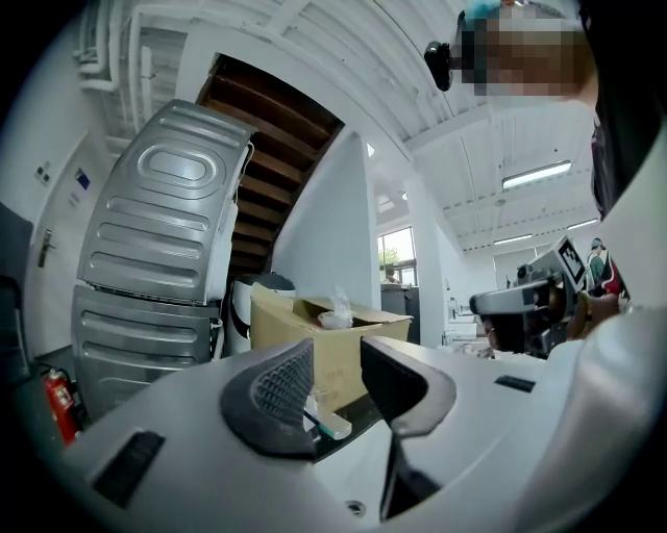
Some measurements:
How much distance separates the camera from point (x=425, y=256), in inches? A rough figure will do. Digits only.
55
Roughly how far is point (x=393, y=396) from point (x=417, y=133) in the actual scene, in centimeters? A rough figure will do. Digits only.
204
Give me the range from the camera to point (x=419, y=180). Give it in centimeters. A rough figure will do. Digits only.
150
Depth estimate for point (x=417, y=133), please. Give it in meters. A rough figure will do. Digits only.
1.25
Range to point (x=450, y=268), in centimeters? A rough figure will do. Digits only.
367
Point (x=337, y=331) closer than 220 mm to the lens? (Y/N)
N
